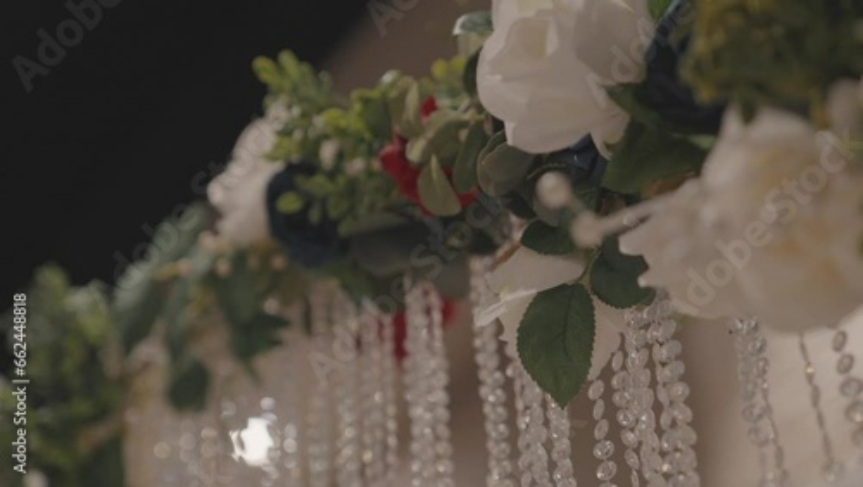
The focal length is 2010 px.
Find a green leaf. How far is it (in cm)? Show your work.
Pixel: (558, 341)
Endpoints: (554, 401), (561, 285)
Apparent size = sqrt((561 - 554)^2 + (401 - 285)^2) = 116 px
Physical size ≈ 5.4 cm
Depth = focal length * physical size / apparent size = 2010 * 5.4 / 116 = 93.6 cm
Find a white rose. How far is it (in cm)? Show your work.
Pixel: (537, 280)
Endpoints: (492, 273), (618, 337)
Apparent size = sqrt((618 - 492)^2 + (337 - 273)^2) = 141 px
Physical size ≈ 6.6 cm
Depth = focal length * physical size / apparent size = 2010 * 6.6 / 141 = 94.1 cm
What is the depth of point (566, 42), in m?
0.883
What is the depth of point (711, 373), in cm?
116.0
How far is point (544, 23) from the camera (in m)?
0.892
